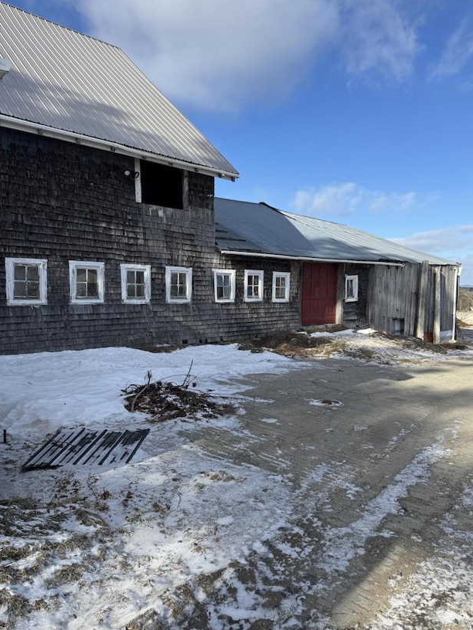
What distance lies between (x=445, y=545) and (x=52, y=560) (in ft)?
8.99

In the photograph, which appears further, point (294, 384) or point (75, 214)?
point (75, 214)

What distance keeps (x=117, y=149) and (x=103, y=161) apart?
518mm

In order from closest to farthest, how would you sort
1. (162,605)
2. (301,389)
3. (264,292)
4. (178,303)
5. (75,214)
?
(162,605) → (301,389) → (75,214) → (178,303) → (264,292)

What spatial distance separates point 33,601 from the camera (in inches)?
94.1

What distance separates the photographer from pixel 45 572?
8.50 feet

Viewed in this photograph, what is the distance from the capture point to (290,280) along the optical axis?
16284mm

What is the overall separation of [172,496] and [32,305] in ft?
26.3

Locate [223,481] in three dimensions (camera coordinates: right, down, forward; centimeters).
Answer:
(-12, 161, 413)

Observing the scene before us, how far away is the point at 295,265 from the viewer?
647 inches

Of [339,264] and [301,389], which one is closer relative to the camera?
[301,389]

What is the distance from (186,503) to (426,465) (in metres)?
2.70

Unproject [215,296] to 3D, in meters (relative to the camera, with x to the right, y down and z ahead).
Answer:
(-0.69, -0.62, 14.03)

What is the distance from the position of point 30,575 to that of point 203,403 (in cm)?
436

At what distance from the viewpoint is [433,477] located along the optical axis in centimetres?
437

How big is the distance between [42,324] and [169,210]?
4941mm

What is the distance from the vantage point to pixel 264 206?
22.7m

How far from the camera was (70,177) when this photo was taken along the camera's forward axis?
35.2ft

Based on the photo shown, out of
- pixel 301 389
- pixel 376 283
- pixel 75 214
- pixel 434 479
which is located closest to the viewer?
pixel 434 479

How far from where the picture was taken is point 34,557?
2661mm

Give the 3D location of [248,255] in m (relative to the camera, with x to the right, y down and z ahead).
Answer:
(0.41, -2.03, 14.67)

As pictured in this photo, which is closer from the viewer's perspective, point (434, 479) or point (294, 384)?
point (434, 479)

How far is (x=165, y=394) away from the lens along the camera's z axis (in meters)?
7.16
